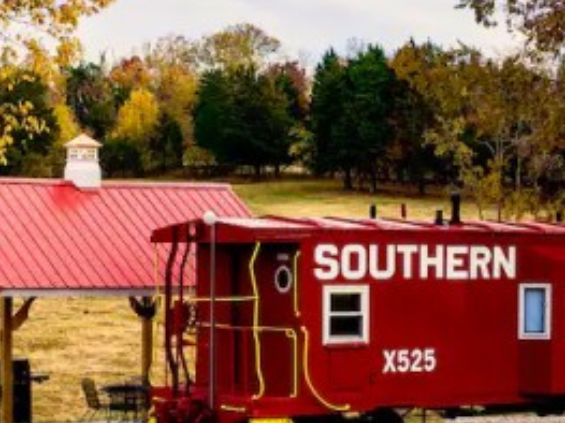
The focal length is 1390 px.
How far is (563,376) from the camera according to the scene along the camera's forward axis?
21.8 m

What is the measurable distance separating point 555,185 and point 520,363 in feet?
130

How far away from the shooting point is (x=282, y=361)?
20.1m

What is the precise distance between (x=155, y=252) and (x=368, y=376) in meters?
4.59

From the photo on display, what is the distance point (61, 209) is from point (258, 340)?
19.1 ft

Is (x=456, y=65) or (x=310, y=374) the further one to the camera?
(x=456, y=65)

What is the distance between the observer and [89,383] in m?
23.8

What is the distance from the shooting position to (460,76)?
31819 millimetres

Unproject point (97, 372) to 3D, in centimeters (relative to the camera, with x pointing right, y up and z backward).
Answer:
(-498, -434, -3737)

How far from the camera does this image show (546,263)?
71.7ft

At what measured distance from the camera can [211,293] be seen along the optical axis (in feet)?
65.8

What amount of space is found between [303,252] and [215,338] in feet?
6.66

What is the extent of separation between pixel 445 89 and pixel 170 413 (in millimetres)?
17766

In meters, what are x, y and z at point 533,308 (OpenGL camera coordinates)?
(3.95, -1.52, -21.75)

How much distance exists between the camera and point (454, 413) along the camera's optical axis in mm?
22469

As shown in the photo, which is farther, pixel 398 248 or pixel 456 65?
pixel 456 65

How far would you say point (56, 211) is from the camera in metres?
24.3

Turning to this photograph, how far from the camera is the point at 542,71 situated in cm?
3130

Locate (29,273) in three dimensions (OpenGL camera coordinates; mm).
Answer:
(-3999, -988, -21997)

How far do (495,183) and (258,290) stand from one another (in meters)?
28.7
